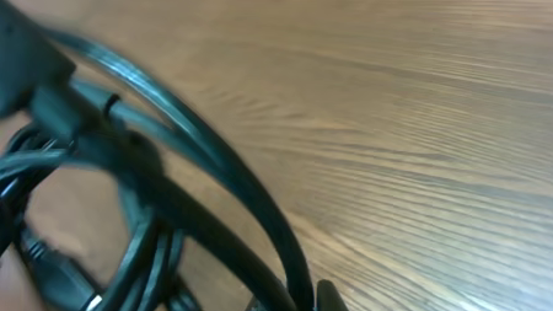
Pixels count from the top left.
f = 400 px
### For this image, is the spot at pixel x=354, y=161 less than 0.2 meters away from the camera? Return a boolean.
False

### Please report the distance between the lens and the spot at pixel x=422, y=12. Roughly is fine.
That's 0.50 meters.

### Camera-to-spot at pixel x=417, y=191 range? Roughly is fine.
Roughly 0.39 meters.

